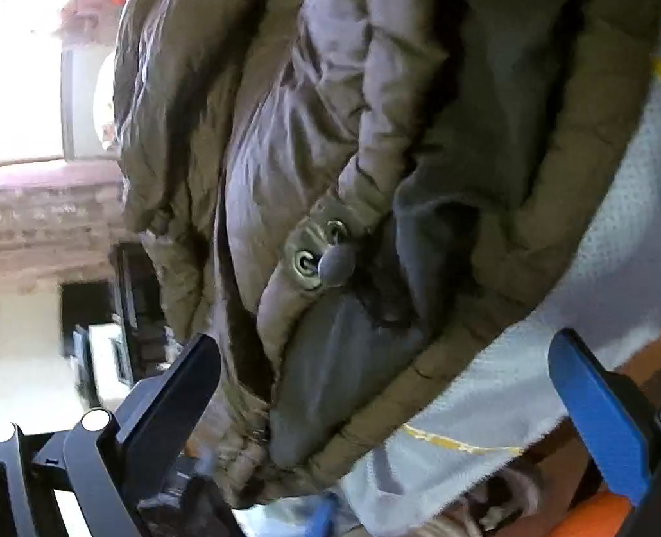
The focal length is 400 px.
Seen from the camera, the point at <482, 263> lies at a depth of 11.2 centimetres.
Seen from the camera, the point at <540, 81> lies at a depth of 7.4 centimetres.
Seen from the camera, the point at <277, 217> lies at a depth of 16.8 centimetres.
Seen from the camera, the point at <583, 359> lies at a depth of 8.3 centimetres.
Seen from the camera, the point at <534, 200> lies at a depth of 9.3 centimetres.
